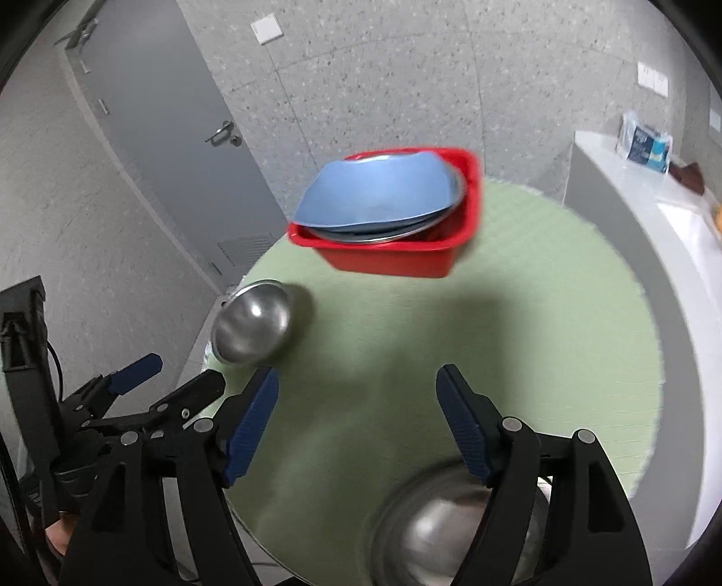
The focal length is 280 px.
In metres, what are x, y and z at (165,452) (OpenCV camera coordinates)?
(-0.059, 0.047, 0.061)

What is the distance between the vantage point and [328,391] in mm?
270

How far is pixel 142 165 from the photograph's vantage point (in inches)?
41.48

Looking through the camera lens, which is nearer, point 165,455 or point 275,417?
point 165,455

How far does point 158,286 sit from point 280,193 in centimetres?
104.0

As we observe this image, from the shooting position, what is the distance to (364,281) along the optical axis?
34.3cm

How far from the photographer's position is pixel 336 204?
1.067 feet

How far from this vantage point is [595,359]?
0.658ft

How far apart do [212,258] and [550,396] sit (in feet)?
6.16

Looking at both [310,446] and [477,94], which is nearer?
[310,446]

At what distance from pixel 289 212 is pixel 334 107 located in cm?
51.3

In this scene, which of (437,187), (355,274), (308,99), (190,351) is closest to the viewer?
(437,187)

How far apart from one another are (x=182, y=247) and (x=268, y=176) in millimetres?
964

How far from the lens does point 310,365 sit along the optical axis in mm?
293

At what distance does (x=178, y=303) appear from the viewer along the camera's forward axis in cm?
156.3

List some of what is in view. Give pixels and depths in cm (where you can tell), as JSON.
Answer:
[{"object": "white counter", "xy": [654, 235]}, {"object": "round green table", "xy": [497, 338], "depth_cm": 25.3}, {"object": "red plastic tub", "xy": [397, 259], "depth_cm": 29.1}, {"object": "steel bowl", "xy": [253, 322], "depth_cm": 33.3}, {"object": "blue plate", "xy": [379, 194], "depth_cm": 34.9}]

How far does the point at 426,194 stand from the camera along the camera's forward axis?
0.29 m

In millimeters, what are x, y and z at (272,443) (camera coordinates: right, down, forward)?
(-87, 147, 249)
